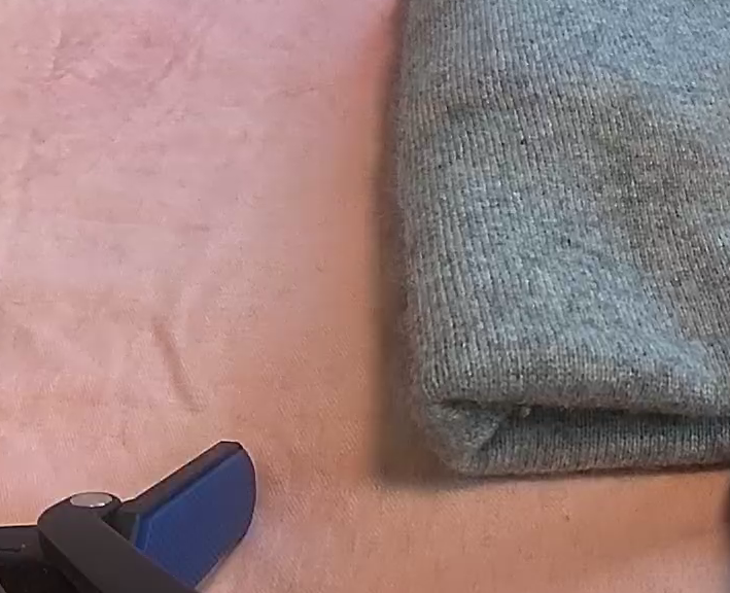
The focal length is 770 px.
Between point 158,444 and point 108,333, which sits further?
point 108,333

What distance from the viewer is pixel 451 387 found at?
0.123 metres

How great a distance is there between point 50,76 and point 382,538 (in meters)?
0.249

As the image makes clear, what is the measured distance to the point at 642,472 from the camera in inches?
5.37

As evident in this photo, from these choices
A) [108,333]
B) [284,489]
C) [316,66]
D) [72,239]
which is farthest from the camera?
[316,66]

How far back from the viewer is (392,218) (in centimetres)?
20.2

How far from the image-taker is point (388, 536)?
136mm

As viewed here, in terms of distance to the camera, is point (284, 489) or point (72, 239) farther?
point (72, 239)

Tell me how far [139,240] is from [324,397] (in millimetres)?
79

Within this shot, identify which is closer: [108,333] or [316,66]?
[108,333]

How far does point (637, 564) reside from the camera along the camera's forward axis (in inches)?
4.88

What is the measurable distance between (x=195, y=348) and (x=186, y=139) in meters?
0.097

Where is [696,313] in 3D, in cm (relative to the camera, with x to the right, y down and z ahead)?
(6.4, 0.4, 13.9)

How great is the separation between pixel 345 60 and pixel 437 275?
0.164 m

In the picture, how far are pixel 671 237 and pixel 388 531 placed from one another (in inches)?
3.25

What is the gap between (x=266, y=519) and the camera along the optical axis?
14.2cm

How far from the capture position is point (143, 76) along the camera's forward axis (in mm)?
286

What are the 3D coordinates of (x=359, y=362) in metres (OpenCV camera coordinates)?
(-0.001, 0.014, 0.167)

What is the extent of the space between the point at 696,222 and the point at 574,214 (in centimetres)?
2.7

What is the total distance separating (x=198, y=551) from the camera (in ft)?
0.383

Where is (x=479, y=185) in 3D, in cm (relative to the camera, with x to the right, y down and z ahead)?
(2.3, -2.3, 15.5)

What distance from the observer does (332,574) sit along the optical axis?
0.132 meters

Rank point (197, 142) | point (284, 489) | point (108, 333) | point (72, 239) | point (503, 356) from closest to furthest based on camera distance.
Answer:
point (503, 356) → point (284, 489) → point (108, 333) → point (72, 239) → point (197, 142)
